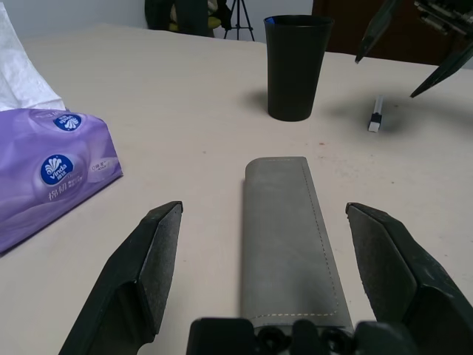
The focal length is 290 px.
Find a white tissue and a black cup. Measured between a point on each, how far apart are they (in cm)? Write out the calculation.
White tissue: pixel (24, 88), depth: about 24.3 cm
Black cup: pixel (296, 38), depth: about 31.0 cm
Difference in the image plane: about 25.5 cm
Depth difference = 31.0 - 24.3 = 6.7 cm
Straight-line distance = sqrt(difference in the image plane^2 + depth difference^2) = sqrt(25.5^2 + 6.7^2) = 26.4 cm
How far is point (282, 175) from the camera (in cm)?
23.9
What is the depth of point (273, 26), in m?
0.315
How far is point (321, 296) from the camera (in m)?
0.154
